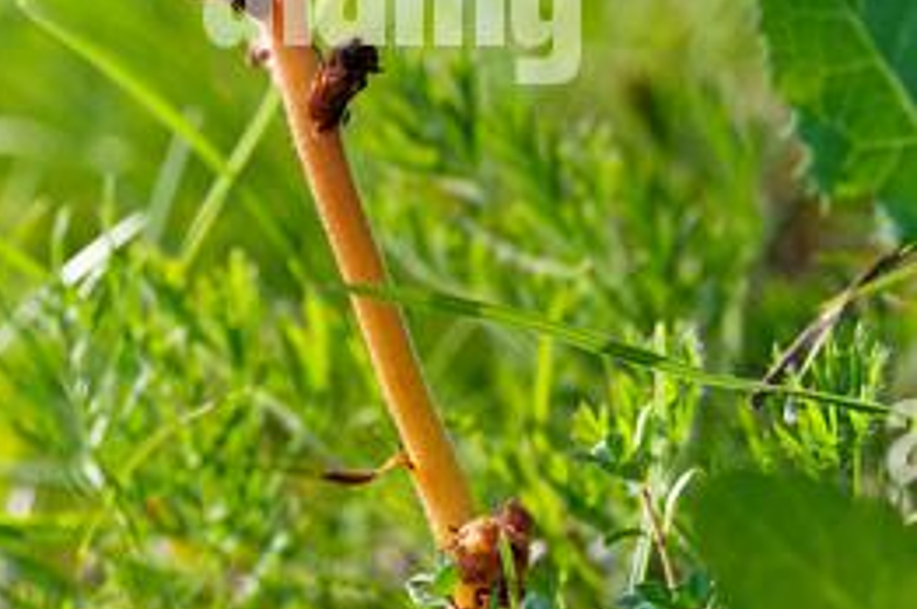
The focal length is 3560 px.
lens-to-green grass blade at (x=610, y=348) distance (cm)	46.2
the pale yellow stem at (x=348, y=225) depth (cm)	45.5
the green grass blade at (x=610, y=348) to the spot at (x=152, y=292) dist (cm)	10.7
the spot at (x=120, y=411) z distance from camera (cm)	54.0
